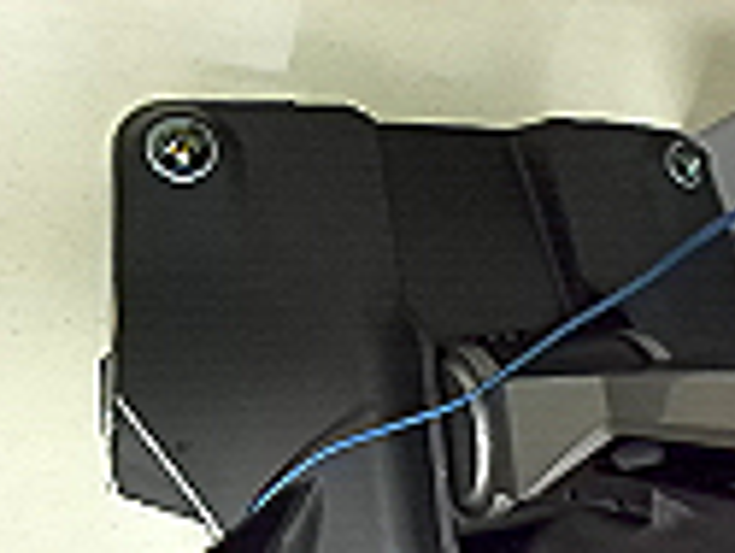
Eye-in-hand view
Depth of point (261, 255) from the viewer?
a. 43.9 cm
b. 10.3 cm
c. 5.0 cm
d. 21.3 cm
a
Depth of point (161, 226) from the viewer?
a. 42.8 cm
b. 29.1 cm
a
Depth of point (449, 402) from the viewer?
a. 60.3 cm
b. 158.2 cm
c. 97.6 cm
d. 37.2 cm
d
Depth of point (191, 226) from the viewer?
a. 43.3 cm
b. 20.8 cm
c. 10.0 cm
a
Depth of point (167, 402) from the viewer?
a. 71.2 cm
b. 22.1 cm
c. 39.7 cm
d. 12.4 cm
c
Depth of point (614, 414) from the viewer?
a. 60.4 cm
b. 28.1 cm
b
